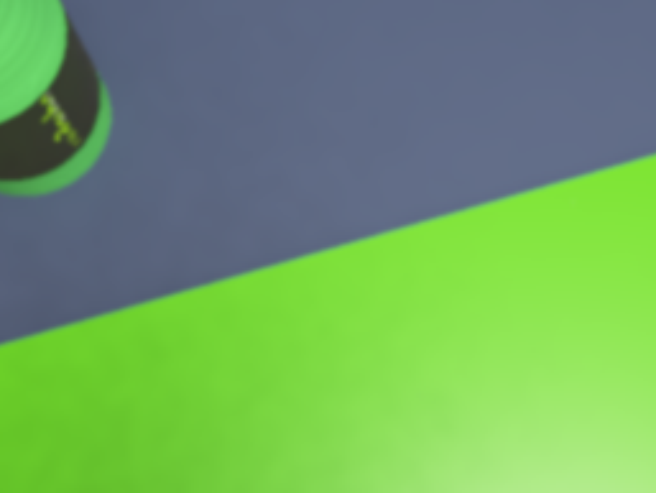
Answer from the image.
The depth of the surface at 302,287 is 355 millimetres.
The real-world distance between the surface at 123,24 and the surface at 435,269 is approximately 121 millimetres.
From the viewpoint of this photo, the surface at 435,269 is 355 millimetres away.
